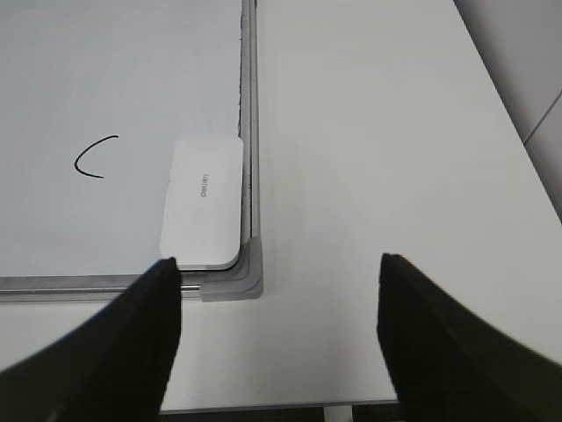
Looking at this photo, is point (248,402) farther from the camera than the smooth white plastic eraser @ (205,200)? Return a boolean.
False

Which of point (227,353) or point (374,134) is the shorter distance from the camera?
Point (227,353).

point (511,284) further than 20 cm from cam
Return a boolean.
True

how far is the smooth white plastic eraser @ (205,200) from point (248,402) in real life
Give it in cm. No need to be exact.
15 cm.

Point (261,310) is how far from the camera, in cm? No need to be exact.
34 cm.

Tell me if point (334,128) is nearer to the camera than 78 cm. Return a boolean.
True

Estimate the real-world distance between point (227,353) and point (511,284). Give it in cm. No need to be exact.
24 cm.

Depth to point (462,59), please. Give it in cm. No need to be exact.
53 cm.

